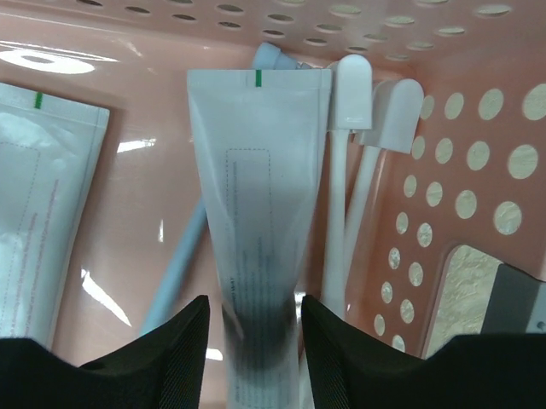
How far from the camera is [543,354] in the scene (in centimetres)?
3.4

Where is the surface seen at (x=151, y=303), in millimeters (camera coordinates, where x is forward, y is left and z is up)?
(160, 54, -44)

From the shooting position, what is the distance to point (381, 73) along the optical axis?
0.142 m

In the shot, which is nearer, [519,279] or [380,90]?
[519,279]

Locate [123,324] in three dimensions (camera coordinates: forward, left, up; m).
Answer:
(0.161, 0.067, -0.053)

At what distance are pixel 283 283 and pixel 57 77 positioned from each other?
11.4 centimetres

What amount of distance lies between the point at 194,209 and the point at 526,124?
0.381ft

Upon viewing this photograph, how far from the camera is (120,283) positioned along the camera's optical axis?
0.516 feet

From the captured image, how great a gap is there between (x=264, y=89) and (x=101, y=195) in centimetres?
8.0

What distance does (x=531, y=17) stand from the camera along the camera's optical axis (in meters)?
0.084

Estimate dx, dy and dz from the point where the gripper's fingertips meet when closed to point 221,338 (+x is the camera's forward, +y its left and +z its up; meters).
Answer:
(0.023, 0.017, -0.024)

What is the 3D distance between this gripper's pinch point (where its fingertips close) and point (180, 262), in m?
0.037

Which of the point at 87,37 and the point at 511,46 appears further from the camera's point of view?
the point at 87,37

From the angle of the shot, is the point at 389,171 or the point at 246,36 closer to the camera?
the point at 246,36

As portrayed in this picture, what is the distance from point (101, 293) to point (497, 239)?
5.87 inches

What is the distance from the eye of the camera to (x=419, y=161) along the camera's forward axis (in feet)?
0.451

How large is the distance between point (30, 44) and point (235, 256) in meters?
0.109

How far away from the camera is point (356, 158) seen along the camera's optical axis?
158mm

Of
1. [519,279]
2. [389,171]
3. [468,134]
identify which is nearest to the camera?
[519,279]

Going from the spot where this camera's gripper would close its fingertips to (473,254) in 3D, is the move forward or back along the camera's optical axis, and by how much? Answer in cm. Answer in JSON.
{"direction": "forward", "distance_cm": 3.4}

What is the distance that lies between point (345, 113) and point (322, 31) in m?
0.026

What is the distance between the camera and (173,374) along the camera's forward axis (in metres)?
0.077

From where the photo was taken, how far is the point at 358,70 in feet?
0.398

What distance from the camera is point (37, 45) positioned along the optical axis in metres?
0.134

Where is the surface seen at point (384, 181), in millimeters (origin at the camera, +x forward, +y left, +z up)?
(160, -47, 10)

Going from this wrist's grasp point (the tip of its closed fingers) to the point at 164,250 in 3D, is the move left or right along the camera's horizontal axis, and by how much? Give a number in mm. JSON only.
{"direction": "left", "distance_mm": 40}

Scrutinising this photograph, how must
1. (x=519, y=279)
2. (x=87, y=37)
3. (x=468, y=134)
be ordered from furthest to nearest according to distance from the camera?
(x=87, y=37)
(x=468, y=134)
(x=519, y=279)
